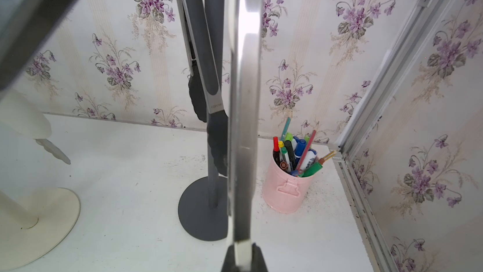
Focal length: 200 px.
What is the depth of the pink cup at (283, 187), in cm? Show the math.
Physical span ~ 8.1 cm
Opposite edges: (265, 180), (304, 196)
Apparent span = sqrt((304 - 265)**2 + (196 - 180)**2) = 42 px
Distance from the camera = focal length * physical span / apparent span = 200 * 8.1 / 42 = 38.6 cm
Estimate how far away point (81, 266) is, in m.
0.316
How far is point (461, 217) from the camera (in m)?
0.313
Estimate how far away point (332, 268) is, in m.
0.355
